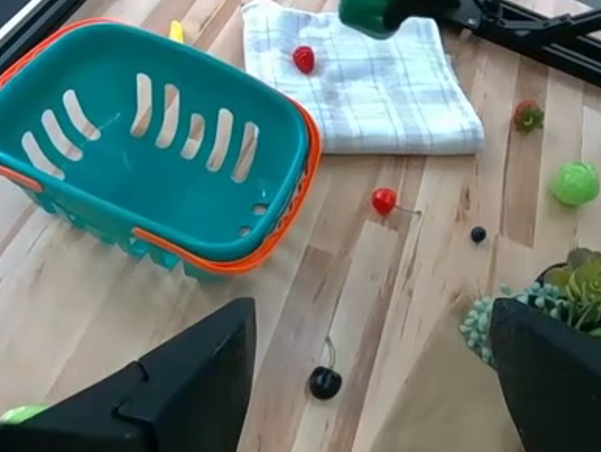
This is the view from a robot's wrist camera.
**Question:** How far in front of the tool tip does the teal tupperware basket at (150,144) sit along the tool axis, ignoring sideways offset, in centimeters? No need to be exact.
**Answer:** around 38 centimeters

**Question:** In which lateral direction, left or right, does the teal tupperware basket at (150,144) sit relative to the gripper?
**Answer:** left

